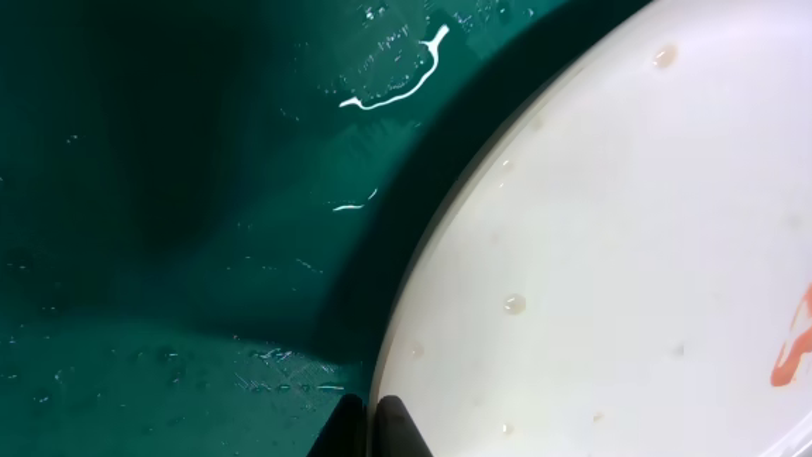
The lateral correction needed for the wet tray at pixel x=128, y=212 is to the left.
The lateral correction needed for the white plate at pixel x=622, y=254 is to the right.
For the fingertips to be even with the wet tray at pixel x=128, y=212, the arm must advance 1 centimeter.
